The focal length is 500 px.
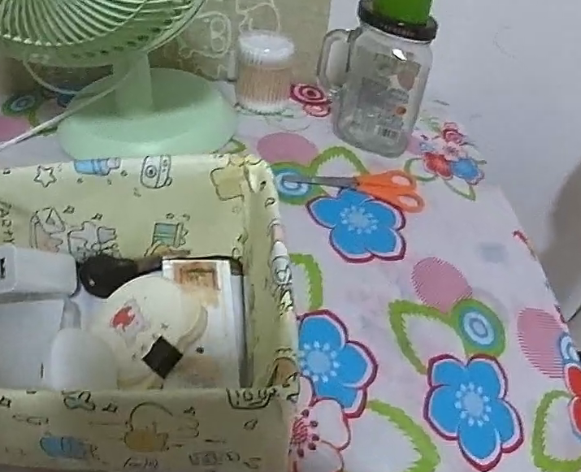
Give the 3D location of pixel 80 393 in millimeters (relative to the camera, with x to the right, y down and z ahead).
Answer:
(-80, 60, 173)

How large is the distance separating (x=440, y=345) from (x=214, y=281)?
0.17 meters

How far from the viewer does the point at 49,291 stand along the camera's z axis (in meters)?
0.28

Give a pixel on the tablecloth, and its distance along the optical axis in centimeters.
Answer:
(432, 301), 37.0 centimeters

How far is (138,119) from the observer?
0.45 metres

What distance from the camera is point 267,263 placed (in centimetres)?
25.0

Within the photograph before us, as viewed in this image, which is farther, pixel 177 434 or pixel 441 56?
pixel 441 56

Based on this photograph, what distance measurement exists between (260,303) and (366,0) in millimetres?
320

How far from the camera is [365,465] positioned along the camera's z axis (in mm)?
272

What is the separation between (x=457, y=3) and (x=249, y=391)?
0.54m

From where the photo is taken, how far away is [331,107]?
543 millimetres

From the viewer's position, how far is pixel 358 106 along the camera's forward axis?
460 mm

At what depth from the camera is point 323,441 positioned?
0.28 m

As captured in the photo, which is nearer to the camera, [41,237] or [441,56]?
[41,237]

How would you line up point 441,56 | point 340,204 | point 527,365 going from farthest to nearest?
point 441,56 → point 340,204 → point 527,365

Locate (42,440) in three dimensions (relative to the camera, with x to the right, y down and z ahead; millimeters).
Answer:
(-111, 92, 192)

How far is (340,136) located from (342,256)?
0.533 feet

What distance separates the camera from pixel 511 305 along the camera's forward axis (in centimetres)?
38.4
